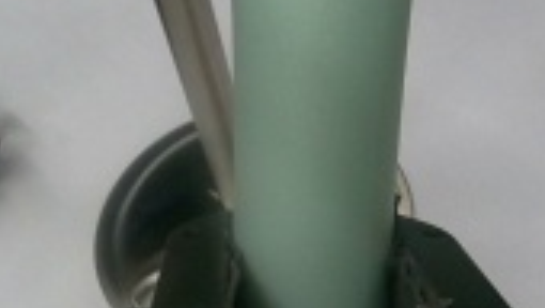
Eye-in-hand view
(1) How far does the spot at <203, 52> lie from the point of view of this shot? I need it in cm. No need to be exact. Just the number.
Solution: 24
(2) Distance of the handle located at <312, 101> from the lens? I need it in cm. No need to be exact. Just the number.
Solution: 9
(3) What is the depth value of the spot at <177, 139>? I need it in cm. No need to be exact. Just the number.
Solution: 36
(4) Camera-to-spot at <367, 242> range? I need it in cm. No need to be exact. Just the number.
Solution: 9
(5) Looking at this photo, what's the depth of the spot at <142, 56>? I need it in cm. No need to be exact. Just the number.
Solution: 42
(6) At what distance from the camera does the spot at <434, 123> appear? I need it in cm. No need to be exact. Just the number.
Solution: 35
